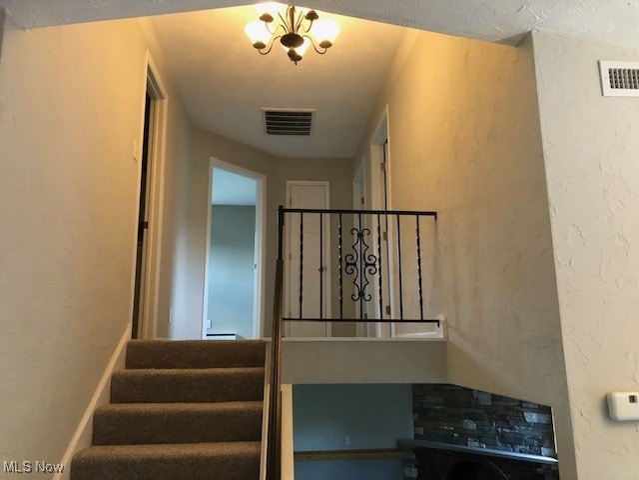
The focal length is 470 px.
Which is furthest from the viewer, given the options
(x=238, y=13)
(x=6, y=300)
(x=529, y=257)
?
(x=238, y=13)

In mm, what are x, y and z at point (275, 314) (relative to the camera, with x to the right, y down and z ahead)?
(-218, 365, 2297)

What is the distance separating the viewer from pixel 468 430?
553cm

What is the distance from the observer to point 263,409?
2.57 m

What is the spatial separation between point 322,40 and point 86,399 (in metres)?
2.74

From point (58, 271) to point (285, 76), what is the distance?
308cm

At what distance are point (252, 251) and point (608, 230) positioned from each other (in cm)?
745

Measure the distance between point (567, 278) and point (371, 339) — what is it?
1.41 m

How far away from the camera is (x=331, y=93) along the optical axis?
4.92 meters

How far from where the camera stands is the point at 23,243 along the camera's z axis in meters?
1.84

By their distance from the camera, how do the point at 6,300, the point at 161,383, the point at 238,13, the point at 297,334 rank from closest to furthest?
the point at 6,300, the point at 161,383, the point at 238,13, the point at 297,334

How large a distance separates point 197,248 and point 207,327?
11.2ft

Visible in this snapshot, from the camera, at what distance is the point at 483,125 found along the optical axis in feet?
8.37

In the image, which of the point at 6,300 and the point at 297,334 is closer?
the point at 6,300

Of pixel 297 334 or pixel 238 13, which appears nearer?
pixel 238 13

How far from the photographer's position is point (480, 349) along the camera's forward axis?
8.44 ft

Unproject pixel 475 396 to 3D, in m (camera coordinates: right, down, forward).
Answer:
(1.77, 1.77, 5.32)

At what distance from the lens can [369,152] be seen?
17.9 feet

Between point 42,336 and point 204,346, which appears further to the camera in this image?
point 204,346

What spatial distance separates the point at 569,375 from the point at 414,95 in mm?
2628

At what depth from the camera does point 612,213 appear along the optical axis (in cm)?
193

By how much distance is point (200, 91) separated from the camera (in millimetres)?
4828

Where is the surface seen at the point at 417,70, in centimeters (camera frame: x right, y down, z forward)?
(78, -134, 371)
